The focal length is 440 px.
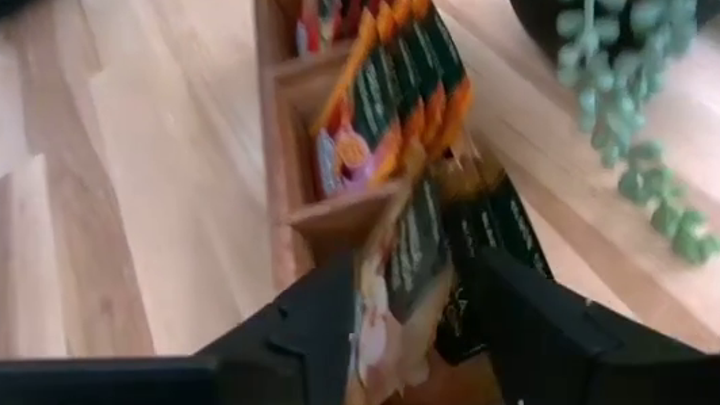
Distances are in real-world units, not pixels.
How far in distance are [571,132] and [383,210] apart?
0.336 ft

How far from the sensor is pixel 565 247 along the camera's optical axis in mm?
172

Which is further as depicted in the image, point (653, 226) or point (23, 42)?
point (23, 42)

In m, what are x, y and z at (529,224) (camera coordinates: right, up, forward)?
(0.045, -0.006, 0.114)

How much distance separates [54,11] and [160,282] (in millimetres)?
327

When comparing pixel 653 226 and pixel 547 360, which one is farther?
pixel 653 226

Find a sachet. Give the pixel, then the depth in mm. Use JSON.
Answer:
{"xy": [405, 275], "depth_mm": 122}

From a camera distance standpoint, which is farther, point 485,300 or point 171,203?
point 171,203

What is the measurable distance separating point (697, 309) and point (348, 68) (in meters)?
0.16

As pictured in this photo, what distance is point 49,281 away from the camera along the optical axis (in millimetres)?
249

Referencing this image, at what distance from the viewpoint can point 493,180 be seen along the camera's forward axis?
0.404 ft

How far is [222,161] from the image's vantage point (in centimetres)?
25.1

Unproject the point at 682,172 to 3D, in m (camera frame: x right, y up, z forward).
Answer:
(0.131, 0.012, 0.169)

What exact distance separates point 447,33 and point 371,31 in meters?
0.03

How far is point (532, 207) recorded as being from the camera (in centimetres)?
18.3

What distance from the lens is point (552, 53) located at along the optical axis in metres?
0.19

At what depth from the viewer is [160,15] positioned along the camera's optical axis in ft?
1.13

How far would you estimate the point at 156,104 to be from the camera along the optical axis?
29.4 centimetres
